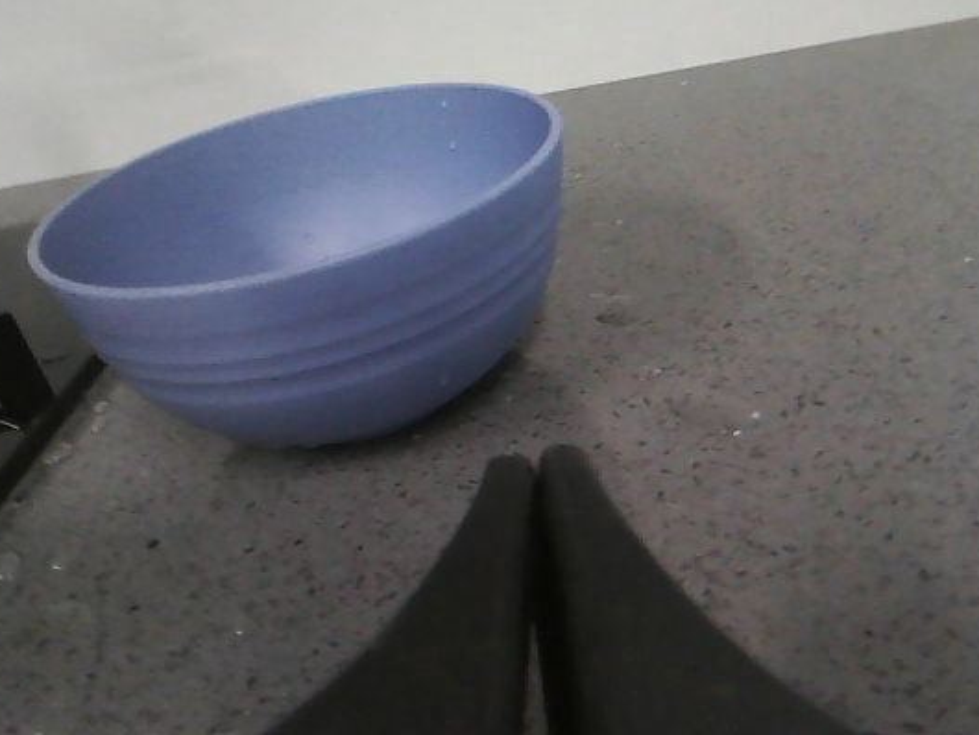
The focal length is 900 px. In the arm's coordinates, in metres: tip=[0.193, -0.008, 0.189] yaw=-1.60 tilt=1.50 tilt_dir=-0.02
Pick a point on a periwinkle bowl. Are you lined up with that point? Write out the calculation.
Periwinkle bowl: at (302, 274)
Where the gripper would land if lowered straight down: below the picture
Gap right in the picture ≈ -0.049 m
Gap up in the picture ≈ 0.082 m
Picture right, in the arm's axes = (cos(yaw), sin(yaw)) = (cos(-1.60), sin(-1.60)) = (-0.029, -1.000)
Picture up, in the arm's axes = (-sin(yaw), cos(yaw)) = (1.000, -0.029)
Move = gap right * picture right + gap up * picture up = -0.049 * (-0.029, -1.000) + 0.082 * (1.000, -0.029) = (0.083, 0.047) m
Goal = tip + move = (0.193, -0.008) + (0.083, 0.047) = (0.276, 0.039) m
Length of the move = sqrt(0.083^2 + 0.047^2) = 0.095 m
Lined up (within 0.02 m)? 0.095 >= 0.02, so no
